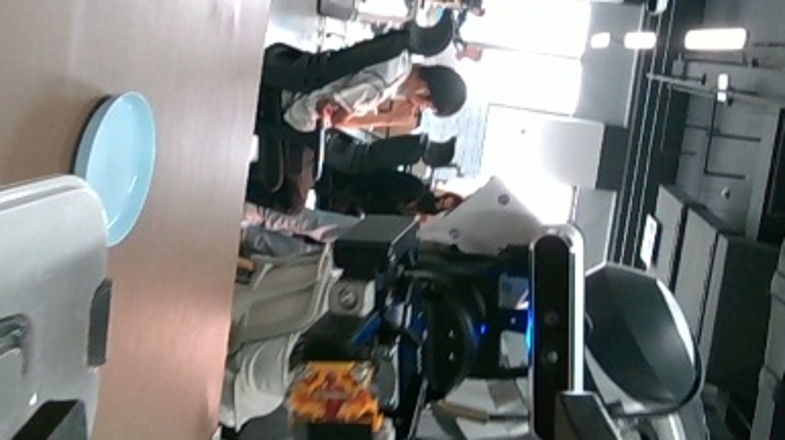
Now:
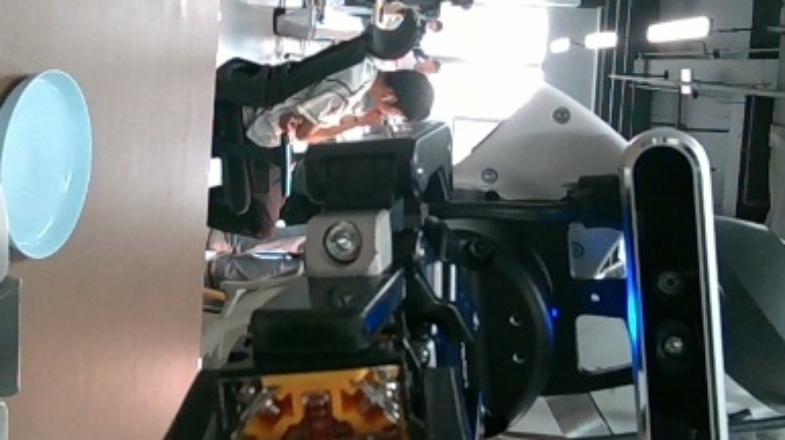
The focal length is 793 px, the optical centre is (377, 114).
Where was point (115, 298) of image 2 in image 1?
[163, 275]
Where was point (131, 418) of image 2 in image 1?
[169, 376]
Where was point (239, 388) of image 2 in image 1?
moved
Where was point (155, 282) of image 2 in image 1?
[197, 260]
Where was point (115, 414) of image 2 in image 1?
[157, 372]
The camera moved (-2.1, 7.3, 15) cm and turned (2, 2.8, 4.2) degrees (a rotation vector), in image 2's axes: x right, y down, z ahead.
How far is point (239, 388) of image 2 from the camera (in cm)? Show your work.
Match in image 1: it moved, so can't triangulate
Depth ≈ 15.9 cm
